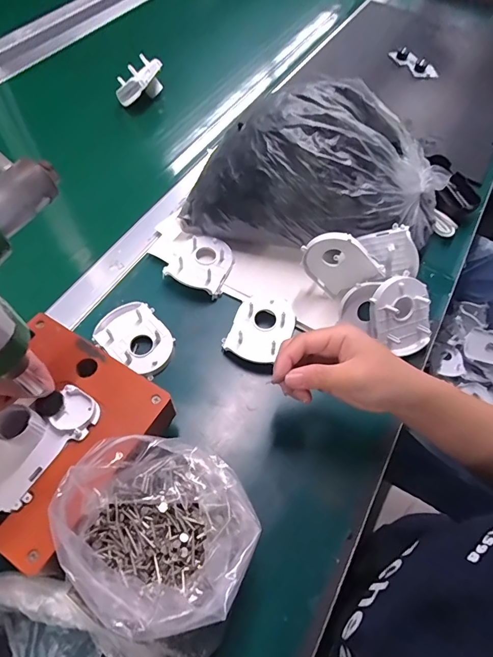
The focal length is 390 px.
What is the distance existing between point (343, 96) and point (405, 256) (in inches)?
7.48

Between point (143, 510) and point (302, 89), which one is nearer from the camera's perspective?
point (143, 510)

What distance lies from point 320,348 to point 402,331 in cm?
14.8

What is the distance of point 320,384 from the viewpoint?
0.985ft

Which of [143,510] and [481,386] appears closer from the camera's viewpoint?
[143,510]

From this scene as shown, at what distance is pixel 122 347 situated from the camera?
0.41 meters

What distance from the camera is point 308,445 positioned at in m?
0.38

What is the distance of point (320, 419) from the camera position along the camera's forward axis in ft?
1.28

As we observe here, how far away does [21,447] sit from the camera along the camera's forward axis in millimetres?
294

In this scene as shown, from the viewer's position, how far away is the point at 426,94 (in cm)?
90.6

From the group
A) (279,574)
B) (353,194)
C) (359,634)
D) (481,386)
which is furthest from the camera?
(481,386)

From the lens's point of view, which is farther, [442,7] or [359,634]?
[442,7]

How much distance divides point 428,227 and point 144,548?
1.490 ft

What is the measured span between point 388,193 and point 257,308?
0.19 m

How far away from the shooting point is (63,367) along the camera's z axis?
33.0cm

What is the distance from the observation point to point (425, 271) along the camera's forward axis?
0.48 m

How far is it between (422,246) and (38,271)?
964 millimetres

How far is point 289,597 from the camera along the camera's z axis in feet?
1.03

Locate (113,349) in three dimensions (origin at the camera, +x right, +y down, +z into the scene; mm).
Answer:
(-139, 22, 408)

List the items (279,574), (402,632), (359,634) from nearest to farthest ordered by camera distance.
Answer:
(402,632), (359,634), (279,574)

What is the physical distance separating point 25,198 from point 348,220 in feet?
1.01

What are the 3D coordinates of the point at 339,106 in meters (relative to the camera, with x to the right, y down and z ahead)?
(0.101, -0.240, 0.421)

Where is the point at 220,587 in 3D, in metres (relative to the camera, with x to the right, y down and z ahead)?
(-0.014, 0.141, 0.212)
